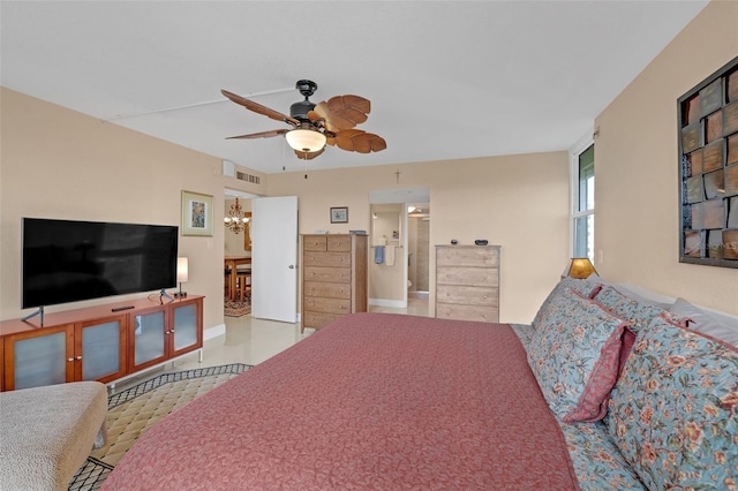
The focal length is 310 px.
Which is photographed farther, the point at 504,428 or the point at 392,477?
the point at 504,428

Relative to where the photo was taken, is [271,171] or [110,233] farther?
[271,171]

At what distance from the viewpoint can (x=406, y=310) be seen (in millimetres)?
5746

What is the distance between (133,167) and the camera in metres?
3.11

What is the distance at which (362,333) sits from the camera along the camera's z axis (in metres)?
1.91

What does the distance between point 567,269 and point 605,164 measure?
36.2 inches

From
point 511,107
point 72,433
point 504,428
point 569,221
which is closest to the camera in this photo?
point 504,428

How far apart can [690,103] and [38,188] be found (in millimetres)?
4345

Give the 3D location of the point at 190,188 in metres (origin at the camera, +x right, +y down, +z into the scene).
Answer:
(-2.16, -0.69, 3.72)

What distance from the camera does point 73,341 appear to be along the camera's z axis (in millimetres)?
2262

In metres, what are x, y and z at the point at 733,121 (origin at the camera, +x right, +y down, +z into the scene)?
(1.47, -0.50, 1.23)

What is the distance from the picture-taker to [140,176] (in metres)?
3.18

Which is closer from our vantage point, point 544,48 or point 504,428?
point 504,428

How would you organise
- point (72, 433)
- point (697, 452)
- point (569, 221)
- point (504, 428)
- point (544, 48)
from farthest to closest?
point (569, 221), point (544, 48), point (72, 433), point (504, 428), point (697, 452)

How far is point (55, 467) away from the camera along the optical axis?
1291mm

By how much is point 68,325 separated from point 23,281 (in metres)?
0.42

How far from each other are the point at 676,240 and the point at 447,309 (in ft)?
8.47

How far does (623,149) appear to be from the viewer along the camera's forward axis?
2.21 meters

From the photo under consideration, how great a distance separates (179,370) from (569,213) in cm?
468

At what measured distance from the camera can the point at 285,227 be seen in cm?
491

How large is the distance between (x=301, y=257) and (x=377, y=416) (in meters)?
3.59

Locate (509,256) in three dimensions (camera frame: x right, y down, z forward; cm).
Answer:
(182, 14, 398)

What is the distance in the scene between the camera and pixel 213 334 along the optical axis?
4.02 meters
